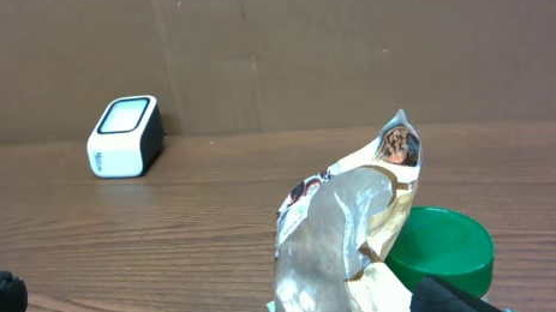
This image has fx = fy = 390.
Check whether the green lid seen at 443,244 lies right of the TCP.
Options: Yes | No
Yes

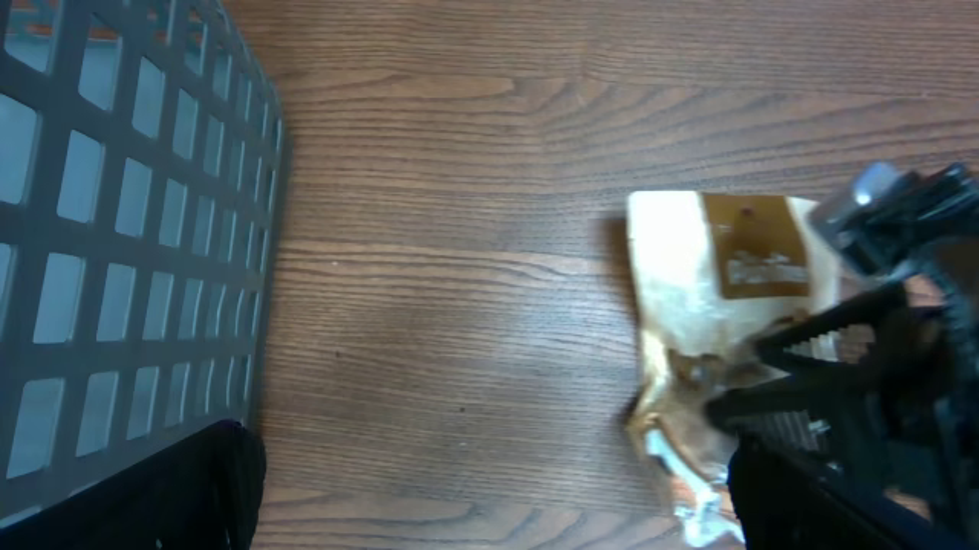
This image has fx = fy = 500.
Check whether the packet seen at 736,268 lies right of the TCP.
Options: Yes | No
Yes

